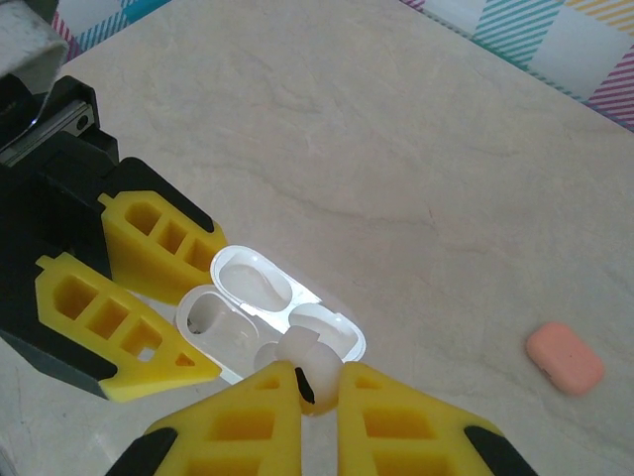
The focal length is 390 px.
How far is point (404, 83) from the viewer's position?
19.89 inches

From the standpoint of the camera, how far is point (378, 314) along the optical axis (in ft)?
1.243

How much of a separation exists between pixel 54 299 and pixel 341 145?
397mm

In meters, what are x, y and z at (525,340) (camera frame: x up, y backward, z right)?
(-0.095, -0.364, 0.201)

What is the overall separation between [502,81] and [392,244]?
0.281 meters

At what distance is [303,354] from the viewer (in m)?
0.093

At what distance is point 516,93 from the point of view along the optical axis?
1.612 feet

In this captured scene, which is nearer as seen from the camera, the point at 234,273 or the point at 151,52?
the point at 234,273

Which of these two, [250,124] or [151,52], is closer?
[250,124]

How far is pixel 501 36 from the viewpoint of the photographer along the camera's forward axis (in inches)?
20.36

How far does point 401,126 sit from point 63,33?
1.689 ft

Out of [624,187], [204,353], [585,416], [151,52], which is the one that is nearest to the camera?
[204,353]

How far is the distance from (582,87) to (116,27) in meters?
0.688

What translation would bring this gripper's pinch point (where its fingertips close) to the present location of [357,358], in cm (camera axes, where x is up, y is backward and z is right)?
(-0.6, -4.2, 1.4)

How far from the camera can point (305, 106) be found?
0.494 m

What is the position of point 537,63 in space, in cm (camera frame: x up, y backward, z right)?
(23.1, -50.8, 29.7)

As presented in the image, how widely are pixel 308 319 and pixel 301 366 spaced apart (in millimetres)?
42

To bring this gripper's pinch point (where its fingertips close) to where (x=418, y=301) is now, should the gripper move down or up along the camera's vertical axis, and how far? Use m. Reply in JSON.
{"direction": "down", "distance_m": 0.026}

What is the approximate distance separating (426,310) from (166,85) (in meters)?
0.435

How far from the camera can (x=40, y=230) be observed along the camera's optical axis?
0.129m

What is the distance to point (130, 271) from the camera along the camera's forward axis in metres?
0.142

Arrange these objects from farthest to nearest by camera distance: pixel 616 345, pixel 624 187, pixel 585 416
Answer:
1. pixel 624 187
2. pixel 616 345
3. pixel 585 416

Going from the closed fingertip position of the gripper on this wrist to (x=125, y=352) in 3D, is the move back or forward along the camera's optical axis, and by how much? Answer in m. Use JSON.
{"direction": "forward", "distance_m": 0.022}

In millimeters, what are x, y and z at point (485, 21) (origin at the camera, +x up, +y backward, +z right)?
(294, -520, 234)

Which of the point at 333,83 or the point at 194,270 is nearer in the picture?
the point at 194,270

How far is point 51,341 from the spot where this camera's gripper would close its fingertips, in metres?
0.073

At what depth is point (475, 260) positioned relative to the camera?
0.399 metres
